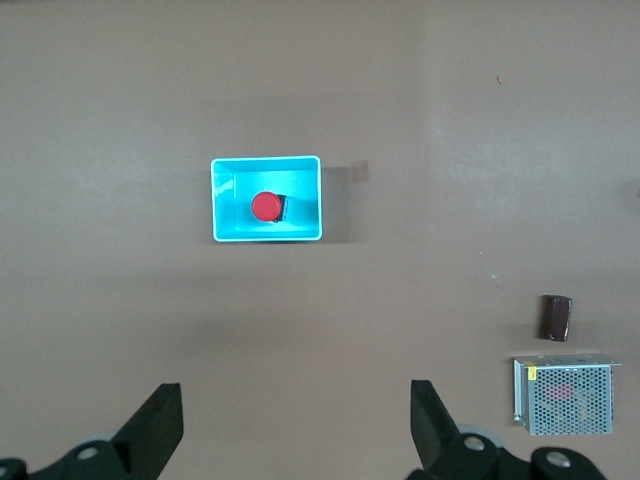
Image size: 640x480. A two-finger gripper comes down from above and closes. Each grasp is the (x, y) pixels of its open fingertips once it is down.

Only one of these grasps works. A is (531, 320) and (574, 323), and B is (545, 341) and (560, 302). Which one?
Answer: A

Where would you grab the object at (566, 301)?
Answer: [[531, 307], [576, 327]]

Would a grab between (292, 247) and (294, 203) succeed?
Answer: No

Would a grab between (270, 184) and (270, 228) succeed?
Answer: Yes

